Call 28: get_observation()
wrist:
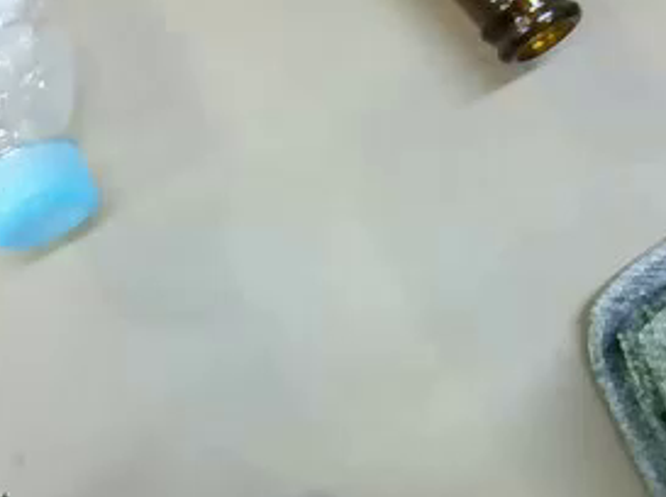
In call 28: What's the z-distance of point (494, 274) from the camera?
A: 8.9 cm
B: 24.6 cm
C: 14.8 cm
B: 24.6 cm
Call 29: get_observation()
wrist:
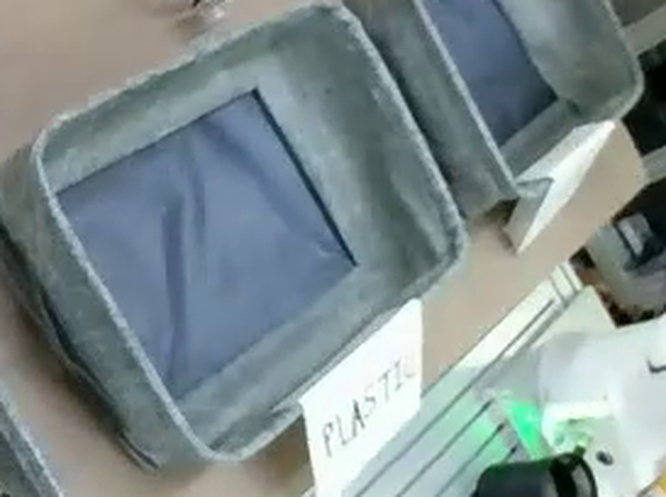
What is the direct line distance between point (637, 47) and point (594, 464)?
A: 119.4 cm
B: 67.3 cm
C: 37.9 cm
A: 119.4 cm
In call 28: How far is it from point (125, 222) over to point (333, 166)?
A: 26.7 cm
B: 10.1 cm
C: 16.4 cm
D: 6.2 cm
D: 6.2 cm
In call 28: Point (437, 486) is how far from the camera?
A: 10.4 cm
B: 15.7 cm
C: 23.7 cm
C: 23.7 cm
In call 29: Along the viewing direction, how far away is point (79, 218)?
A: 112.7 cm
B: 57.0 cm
B: 57.0 cm
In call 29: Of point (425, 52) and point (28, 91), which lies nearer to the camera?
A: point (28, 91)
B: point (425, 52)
A: point (28, 91)
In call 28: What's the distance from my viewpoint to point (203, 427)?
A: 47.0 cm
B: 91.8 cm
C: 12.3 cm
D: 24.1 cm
D: 24.1 cm
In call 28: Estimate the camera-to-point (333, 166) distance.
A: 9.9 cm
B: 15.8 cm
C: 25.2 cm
C: 25.2 cm
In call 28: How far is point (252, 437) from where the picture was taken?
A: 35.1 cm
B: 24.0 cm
B: 24.0 cm
